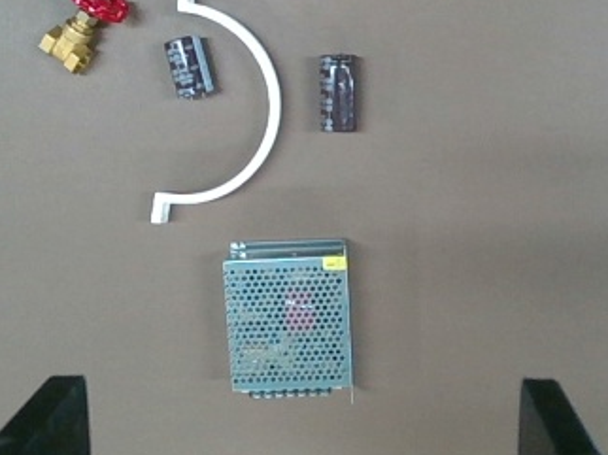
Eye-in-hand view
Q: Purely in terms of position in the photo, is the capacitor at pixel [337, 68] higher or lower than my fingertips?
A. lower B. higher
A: B. higher
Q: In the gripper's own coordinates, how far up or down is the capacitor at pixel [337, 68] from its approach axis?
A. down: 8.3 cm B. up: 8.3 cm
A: B. up: 8.3 cm
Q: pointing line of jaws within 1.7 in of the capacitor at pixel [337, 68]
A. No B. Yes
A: A. No
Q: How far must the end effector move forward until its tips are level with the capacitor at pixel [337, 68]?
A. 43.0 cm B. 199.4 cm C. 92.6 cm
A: A. 43.0 cm
